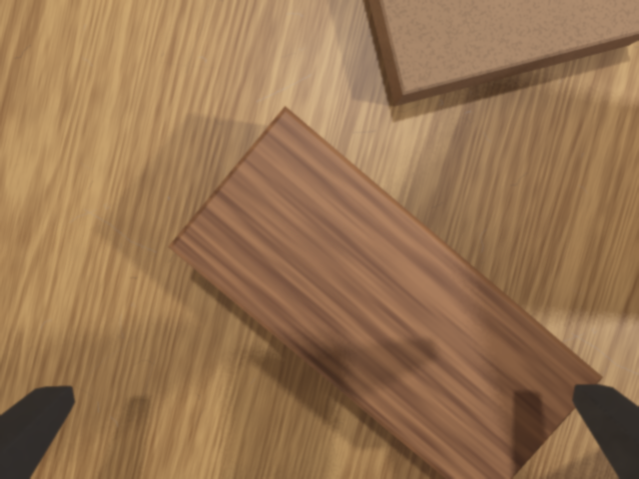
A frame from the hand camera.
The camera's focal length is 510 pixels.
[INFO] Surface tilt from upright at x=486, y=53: 90°
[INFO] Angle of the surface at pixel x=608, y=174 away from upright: 90°
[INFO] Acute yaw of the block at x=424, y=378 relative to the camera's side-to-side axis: 40°
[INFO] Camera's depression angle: 87°
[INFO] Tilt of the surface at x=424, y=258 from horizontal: 0°
